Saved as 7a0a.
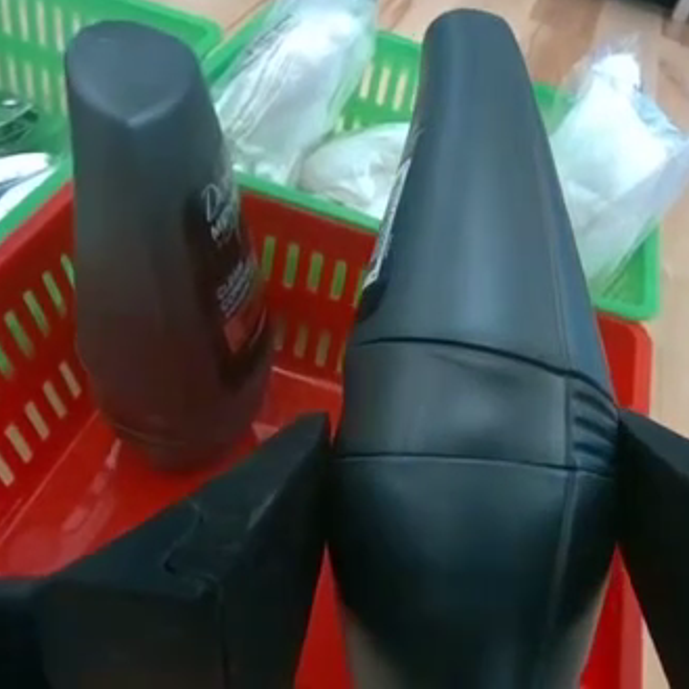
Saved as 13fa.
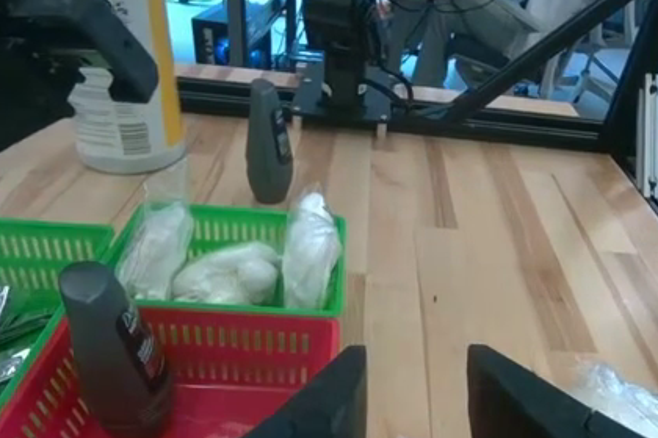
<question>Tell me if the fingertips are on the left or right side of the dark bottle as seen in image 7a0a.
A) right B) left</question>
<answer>A</answer>
